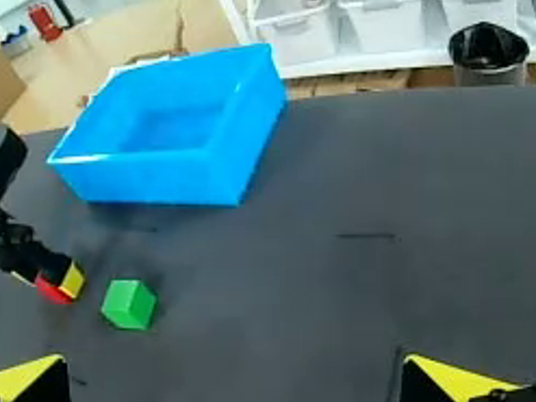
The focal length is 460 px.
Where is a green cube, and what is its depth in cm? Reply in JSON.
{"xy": [129, 303], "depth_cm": 34.7}
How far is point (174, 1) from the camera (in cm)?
318.3
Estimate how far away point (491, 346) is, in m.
0.24
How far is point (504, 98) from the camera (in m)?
0.38
